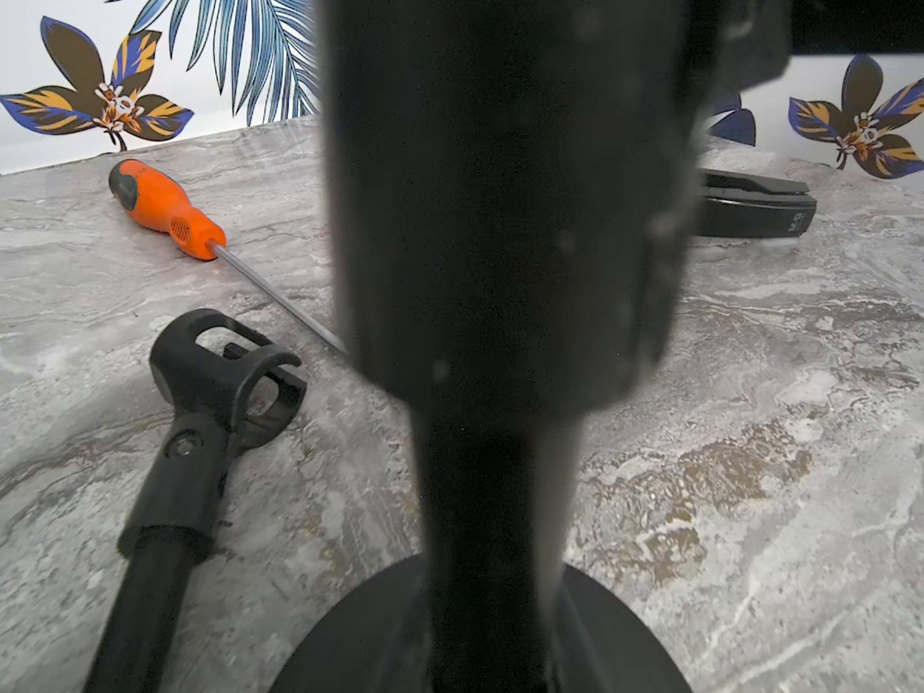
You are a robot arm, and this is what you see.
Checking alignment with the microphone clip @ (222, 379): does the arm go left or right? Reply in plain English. The side of the gripper that the microphone clip @ (222, 379) is on is the left.
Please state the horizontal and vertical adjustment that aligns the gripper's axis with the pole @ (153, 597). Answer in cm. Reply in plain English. To center the pole @ (153, 597) on the tool axis, the gripper moves 8.9 centimetres left and 3.1 centimetres down.
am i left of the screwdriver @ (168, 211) no
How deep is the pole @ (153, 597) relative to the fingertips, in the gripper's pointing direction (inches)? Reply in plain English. The pole @ (153, 597) lies ahead of the gripper tips, along the gripper axis, by 0.9 inches.
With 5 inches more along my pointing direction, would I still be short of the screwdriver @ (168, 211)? yes
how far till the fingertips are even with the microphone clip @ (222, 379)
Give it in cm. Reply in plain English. Along the gripper's pointing direction, the microphone clip @ (222, 379) lies ahead of the fingertips by 8.3 centimetres.
